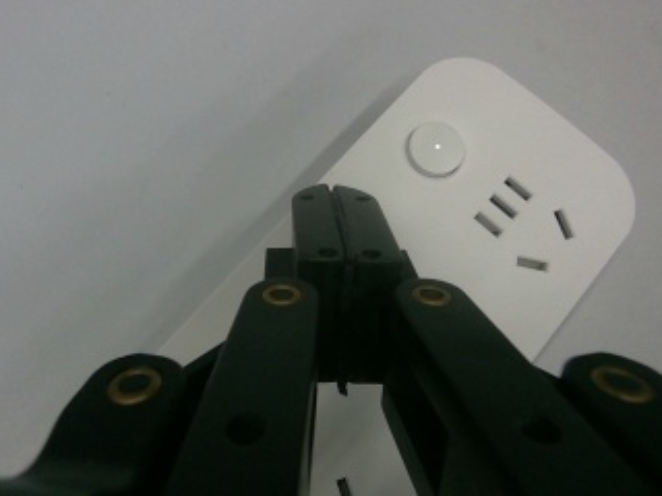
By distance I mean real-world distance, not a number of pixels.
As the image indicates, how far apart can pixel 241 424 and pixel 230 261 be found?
93mm

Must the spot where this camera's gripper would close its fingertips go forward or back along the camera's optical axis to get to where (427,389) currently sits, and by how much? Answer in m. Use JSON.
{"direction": "back", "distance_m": 0.045}

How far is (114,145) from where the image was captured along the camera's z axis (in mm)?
144

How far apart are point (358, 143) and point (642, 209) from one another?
4.14 inches

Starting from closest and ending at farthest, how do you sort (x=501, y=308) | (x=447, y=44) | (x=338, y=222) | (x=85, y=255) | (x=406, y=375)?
1. (x=406, y=375)
2. (x=338, y=222)
3. (x=501, y=308)
4. (x=85, y=255)
5. (x=447, y=44)

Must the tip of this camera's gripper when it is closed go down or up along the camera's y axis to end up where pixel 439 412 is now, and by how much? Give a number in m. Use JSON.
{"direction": "down", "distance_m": 0.026}

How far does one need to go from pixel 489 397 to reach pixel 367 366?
3.3 cm

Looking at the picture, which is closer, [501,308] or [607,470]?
[607,470]

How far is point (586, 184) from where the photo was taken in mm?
124

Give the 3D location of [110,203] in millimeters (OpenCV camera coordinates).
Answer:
(-71, -14, 140)

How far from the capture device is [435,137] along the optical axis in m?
0.120

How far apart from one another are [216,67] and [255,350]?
0.408ft

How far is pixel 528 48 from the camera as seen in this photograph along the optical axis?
167 mm

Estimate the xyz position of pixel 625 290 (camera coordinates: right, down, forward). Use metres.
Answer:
(0.095, 0.014, 0.151)

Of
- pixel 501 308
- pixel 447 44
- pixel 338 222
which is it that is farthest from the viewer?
pixel 447 44

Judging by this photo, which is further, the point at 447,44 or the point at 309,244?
the point at 447,44

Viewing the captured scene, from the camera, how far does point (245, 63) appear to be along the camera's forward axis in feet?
0.510

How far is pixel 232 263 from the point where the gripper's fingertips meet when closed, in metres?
0.044

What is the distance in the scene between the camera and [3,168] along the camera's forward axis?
0.456 ft

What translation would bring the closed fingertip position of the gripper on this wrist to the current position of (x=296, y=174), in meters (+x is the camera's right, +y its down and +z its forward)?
(-0.009, -0.020, 0.040)

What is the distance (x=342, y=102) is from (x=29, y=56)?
0.360 feet

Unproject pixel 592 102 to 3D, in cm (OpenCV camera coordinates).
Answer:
(9.2, -5.2, 16.5)

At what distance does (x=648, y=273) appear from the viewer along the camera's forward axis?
15.3 centimetres

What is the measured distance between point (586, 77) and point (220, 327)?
0.155m

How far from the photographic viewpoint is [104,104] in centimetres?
14.7

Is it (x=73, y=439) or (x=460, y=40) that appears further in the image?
(x=460, y=40)

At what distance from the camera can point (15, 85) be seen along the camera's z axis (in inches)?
5.73
